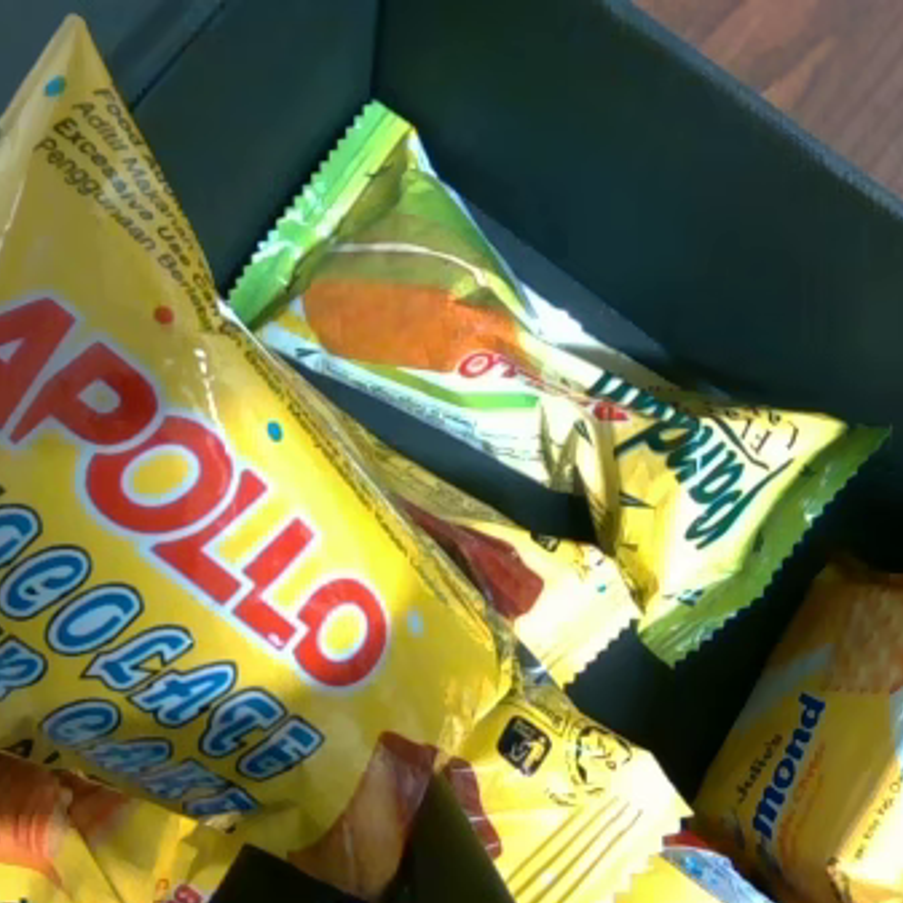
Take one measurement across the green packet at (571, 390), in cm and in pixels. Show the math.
Actual size ≈ 11.8 cm
Edges: (306, 188), (785, 554)
Apparent size = sqrt((785 - 306)^2 + (554 - 188)^2) = 603 px
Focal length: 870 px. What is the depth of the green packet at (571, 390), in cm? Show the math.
Distance from the camera = focal length * actual size / apparent size = 870 * 11.8 / 603 = 17.0 cm
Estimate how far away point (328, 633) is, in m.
0.07
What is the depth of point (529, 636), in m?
0.15
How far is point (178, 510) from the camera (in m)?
0.06
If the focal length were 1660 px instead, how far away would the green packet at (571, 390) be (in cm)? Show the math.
Distance from the camera = focal length * actual size / apparent size = 1660 * 11.8 / 603 = 32.5 cm
